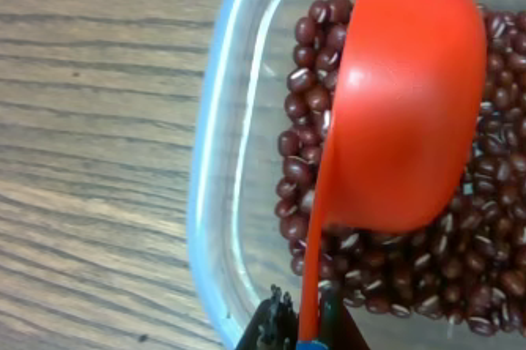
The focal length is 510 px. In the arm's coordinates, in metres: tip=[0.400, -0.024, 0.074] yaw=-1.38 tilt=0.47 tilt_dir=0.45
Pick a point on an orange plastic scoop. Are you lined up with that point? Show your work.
Orange plastic scoop: at (413, 52)
Going straight down, the gripper lands at: (337, 272)
Offset right in the image: about 0.018 m
Offset up in the image: about 0.052 m
Image right, in the arm's axes = (cos(yaw), sin(yaw)) = (cos(-1.38), sin(-1.38)) = (0.190, -0.982)
Image up, in the arm's axes = (-sin(yaw), cos(yaw)) = (0.982, 0.190)
Move = offset right * image right + offset up * image up = 0.018 * (0.190, -0.982) + 0.052 * (0.982, 0.190) = (0.054, -0.008) m
Target = tip + move = (0.400, -0.024) + (0.054, -0.008) = (0.454, -0.032) m
Distance to move = sqrt(0.054^2 + (-0.008)^2) = 0.055 m
Lined up (within 0.02 m)? 0.055 >= 0.02, so no
